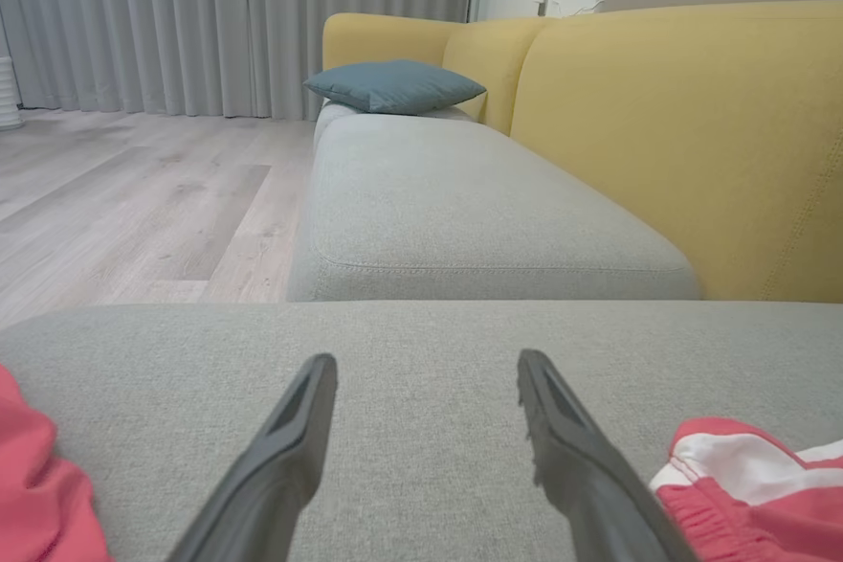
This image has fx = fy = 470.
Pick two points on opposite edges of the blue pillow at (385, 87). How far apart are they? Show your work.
Physical size ≈ 63.3 cm
Edge pixels: (307, 87), (483, 87)
Apparent size = 483 - 307 = 176 px
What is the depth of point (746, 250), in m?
0.625
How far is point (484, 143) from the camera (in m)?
1.148
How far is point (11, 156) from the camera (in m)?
2.022
